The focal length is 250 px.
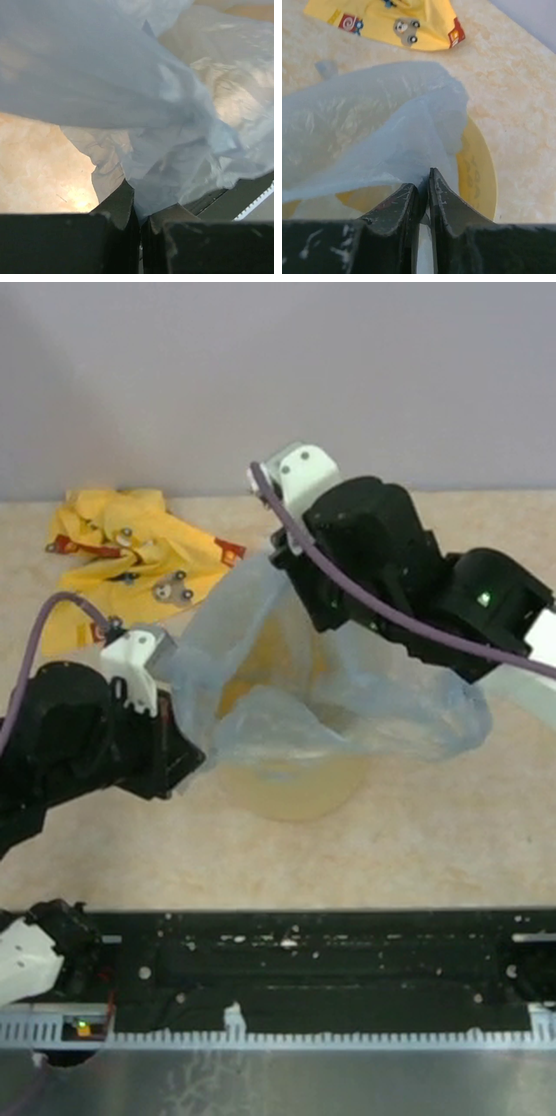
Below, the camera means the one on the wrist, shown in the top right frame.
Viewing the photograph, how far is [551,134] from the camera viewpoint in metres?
0.540

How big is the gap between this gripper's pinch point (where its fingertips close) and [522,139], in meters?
0.444

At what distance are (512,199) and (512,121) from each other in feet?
0.554

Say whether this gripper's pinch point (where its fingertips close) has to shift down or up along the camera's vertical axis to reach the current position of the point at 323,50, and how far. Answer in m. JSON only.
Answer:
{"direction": "up", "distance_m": 0.203}

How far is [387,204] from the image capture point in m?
0.092

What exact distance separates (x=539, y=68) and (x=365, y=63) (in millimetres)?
402

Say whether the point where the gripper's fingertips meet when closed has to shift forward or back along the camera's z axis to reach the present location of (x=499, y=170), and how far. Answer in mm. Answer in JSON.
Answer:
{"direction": "forward", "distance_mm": 363}

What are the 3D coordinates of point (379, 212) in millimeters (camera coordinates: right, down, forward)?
(-13, 25, 83)

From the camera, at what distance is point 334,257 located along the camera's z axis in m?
0.031

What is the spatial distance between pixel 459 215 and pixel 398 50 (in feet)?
1.690

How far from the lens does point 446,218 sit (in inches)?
2.98

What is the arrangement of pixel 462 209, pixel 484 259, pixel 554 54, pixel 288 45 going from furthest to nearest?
pixel 554 54 > pixel 288 45 > pixel 462 209 > pixel 484 259

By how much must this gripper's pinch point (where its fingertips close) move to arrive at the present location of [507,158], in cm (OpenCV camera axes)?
(18.5, 2.4, 37.0)

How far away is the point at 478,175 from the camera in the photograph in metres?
0.285

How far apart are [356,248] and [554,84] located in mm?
643

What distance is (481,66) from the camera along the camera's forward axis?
55.6cm

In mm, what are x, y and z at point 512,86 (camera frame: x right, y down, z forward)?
(214, -116, 554)

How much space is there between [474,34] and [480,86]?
5.11 inches

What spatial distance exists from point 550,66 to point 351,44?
46.4 cm

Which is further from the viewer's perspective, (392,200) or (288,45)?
(288,45)

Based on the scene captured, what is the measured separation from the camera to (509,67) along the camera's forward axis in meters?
0.563

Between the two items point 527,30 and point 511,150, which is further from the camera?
point 527,30

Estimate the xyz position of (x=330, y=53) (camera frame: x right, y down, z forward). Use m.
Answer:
(-0.185, -0.174, 0.527)

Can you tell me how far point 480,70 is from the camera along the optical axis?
1.819ft

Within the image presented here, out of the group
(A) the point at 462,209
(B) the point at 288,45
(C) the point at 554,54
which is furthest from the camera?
(C) the point at 554,54

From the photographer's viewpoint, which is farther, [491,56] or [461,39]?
[491,56]

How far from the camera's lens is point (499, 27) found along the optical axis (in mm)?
582
